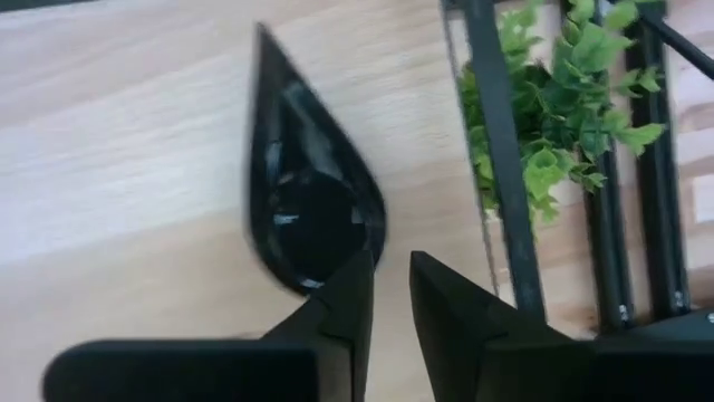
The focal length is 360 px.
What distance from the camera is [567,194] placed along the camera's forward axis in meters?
0.322

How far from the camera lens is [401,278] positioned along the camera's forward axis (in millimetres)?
315

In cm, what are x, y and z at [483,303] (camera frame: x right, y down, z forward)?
(2.5, 2.0, 7.1)

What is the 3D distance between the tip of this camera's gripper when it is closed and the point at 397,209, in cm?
20.2

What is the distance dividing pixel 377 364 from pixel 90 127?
0.307 metres

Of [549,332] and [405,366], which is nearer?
[549,332]

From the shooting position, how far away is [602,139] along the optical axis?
0.183 meters

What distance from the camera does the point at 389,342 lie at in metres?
0.319

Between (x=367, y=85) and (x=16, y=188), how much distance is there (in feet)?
0.943

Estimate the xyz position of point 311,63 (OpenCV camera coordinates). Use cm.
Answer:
(-3.6, -11.2, 29.1)

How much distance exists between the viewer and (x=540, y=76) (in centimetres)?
18.4

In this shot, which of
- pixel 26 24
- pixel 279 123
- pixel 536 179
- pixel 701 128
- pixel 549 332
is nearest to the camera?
pixel 549 332

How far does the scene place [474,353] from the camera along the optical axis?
62mm

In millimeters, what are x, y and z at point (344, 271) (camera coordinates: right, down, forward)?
(-3, 17, 88)

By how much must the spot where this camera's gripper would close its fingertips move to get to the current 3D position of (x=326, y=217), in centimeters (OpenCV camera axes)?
(-2.3, -1.2, 3.8)

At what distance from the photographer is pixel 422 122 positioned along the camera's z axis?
0.304m

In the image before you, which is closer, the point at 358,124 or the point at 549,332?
the point at 549,332

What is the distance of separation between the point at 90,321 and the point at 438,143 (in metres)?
0.323

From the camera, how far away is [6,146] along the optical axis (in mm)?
275

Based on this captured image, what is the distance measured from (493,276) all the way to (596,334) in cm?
11.8

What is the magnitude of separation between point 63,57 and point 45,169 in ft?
0.286

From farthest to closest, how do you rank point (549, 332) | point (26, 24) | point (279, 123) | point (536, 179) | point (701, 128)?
1. point (701, 128)
2. point (26, 24)
3. point (536, 179)
4. point (279, 123)
5. point (549, 332)

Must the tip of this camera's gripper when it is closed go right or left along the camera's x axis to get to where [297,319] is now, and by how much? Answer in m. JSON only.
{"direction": "left", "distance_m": 0.021}

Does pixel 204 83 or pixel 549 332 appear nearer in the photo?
pixel 549 332

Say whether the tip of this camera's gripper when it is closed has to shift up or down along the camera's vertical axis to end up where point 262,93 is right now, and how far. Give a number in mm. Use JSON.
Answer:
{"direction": "up", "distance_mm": 63}

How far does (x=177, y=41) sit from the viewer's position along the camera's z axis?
280mm

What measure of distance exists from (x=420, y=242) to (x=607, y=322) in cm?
19.1
